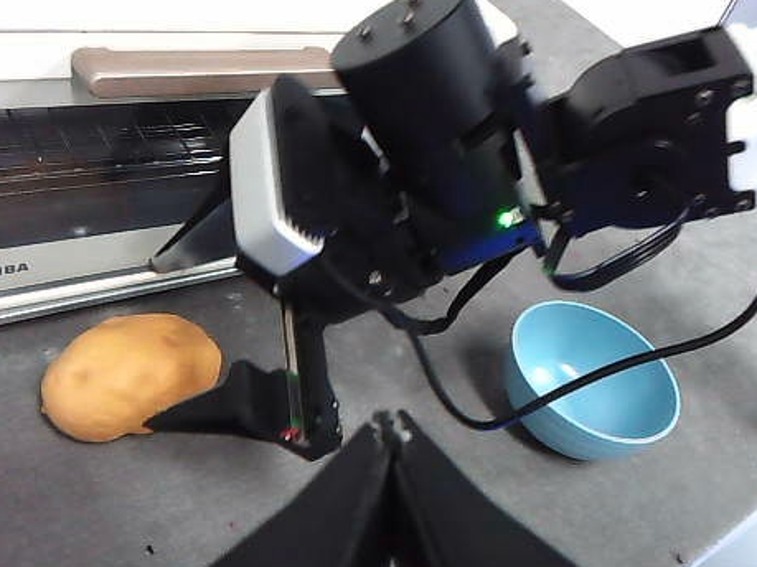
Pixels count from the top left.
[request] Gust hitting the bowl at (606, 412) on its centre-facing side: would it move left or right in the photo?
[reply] right
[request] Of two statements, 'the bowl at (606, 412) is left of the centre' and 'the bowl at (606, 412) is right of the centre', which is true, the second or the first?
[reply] the second
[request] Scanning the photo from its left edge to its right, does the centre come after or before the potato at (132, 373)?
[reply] after
